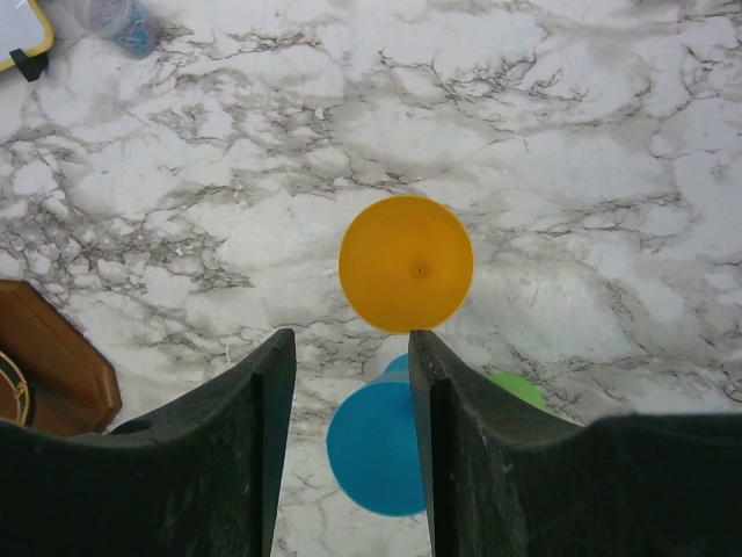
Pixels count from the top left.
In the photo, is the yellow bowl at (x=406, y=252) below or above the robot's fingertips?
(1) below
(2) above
(2) above
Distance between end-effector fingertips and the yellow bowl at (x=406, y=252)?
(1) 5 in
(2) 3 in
(1) 5 in
